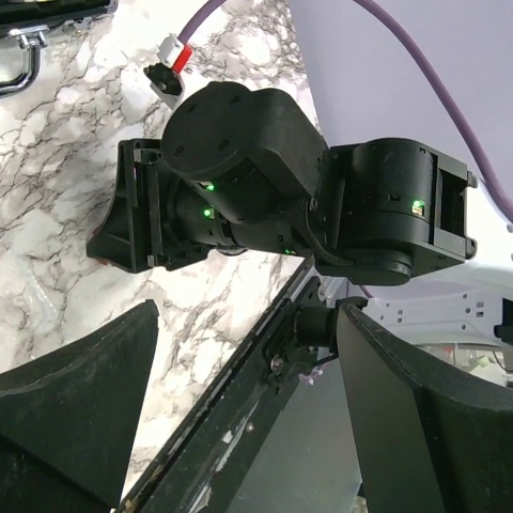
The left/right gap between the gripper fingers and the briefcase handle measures 165 mm to the left.
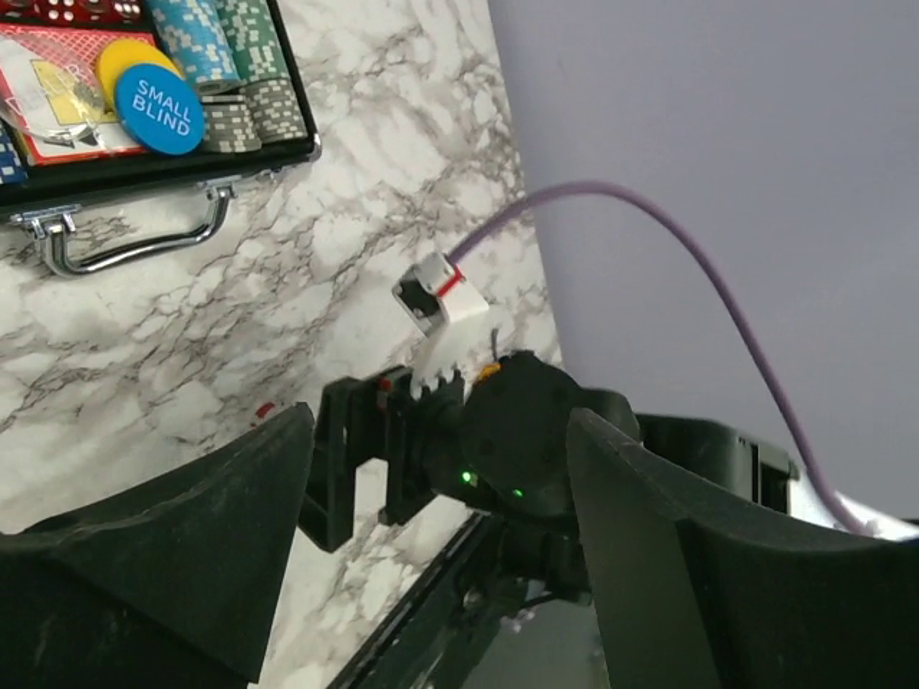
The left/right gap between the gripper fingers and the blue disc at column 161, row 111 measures 167 mm to the left.
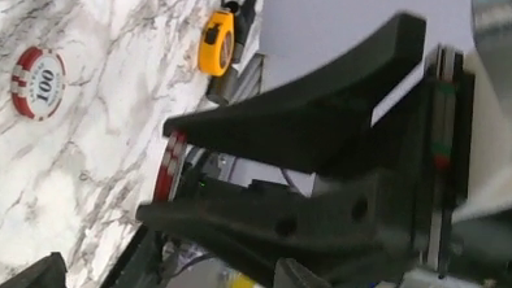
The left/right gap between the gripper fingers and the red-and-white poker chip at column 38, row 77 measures 76 mm to the left.
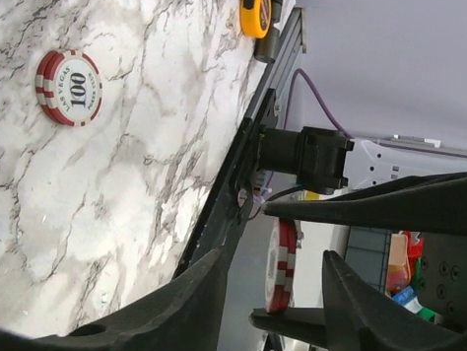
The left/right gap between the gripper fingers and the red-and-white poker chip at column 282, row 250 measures 3 mm to the right.
